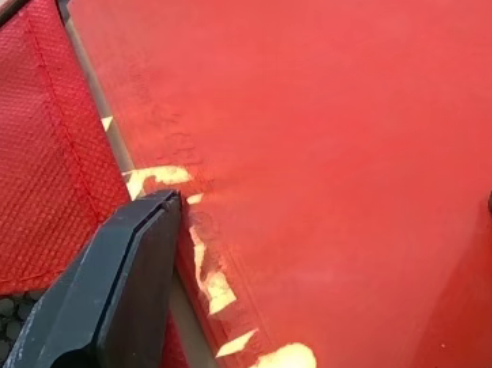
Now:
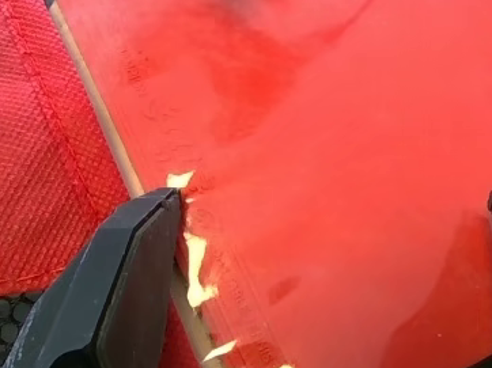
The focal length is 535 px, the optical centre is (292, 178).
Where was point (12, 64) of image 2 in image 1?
[28, 76]
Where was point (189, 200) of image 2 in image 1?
[189, 202]
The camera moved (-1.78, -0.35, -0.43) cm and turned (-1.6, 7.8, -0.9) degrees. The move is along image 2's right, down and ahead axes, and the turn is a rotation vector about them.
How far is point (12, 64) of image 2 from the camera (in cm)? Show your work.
Match in image 1: (28, 76)
Lens distortion: small
Corrected for the turn = (28, 76) rotated by (1.6, -7.8, 0.9) degrees = (-70, 46)
Disparity in x = -70 - 12 = -82 px
Pixels from centre = -70 - 292 = -362 px
Depth = (focal length · move right - pixels from centre · move ahead) / disparity = (535 · (-1.78) - (-362) · (-0.43)) / (-82) = (-952.3 - 155.66) / (-82) = -1107.96 / (-82) = 13.5 cm
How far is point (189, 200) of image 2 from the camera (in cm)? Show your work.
Match in image 1: (189, 202)
Lens distortion: small
Corrected for the turn = (189, 202) rotated by (1.6, -7.8, 0.9) degrees = (111, 185)
Disparity in x = 111 - 189 = -78 px
Pixels from centre = 111 - 292 = -181 px
Depth = (focal length · move right - pixels from centre · move ahead) / disparity = (535 · (-1.78) - (-181) · (-0.43)) / (-78) = (-952.3 - 77.83) / (-78) = -1030.13 / (-78) = 13.2 cm
